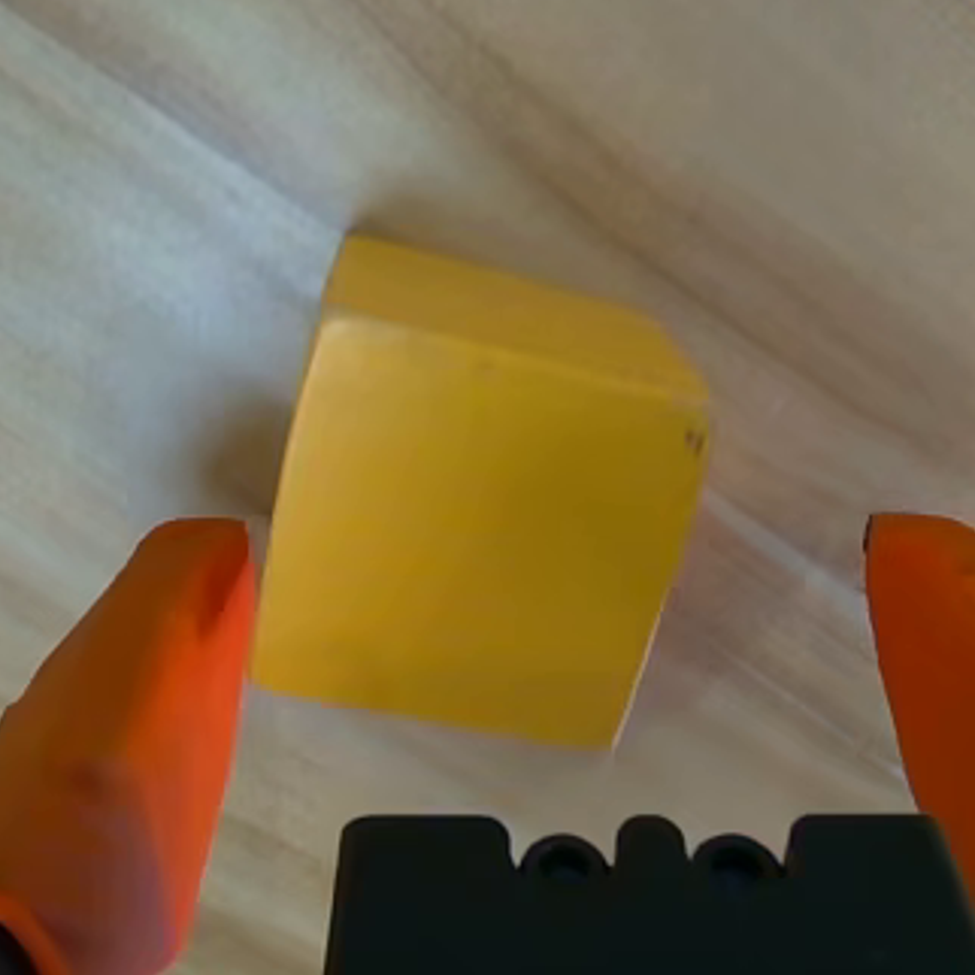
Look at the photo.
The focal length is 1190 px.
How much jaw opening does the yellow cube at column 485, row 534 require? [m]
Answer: 0.039
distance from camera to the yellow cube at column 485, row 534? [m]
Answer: 0.114
